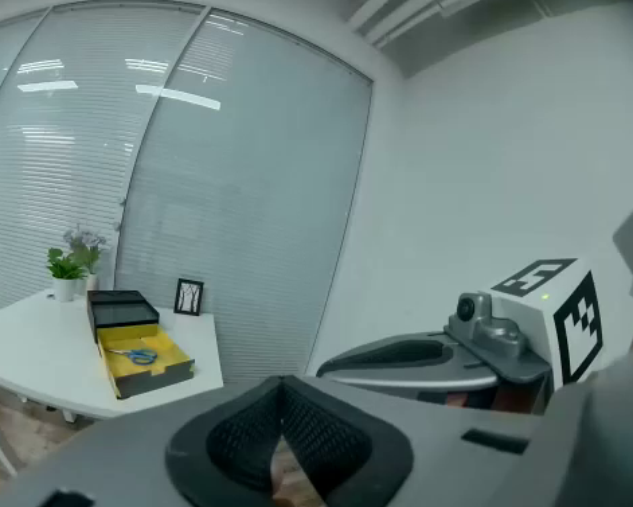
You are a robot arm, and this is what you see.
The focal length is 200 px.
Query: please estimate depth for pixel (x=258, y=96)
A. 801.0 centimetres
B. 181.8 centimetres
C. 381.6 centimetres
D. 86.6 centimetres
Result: D. 86.6 centimetres
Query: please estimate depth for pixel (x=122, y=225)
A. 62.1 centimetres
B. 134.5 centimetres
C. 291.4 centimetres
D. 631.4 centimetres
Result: A. 62.1 centimetres
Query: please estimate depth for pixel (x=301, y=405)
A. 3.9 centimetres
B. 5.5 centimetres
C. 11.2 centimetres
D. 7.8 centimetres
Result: D. 7.8 centimetres
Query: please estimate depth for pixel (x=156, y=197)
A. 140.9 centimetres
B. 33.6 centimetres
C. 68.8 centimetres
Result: C. 68.8 centimetres
